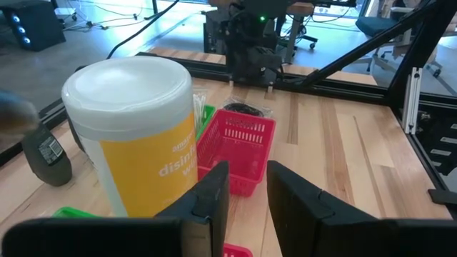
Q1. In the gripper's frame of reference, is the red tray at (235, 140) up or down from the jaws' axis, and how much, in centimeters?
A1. Down: 12.2 cm.

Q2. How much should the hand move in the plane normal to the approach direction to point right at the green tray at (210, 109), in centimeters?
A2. Left: 5.0 cm; down: 6.0 cm.

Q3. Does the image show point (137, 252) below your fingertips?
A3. Yes.

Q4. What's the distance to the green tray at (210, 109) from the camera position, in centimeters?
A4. 45.3 cm.

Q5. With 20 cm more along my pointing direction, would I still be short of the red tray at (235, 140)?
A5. Yes.

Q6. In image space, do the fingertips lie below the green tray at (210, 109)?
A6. Yes.

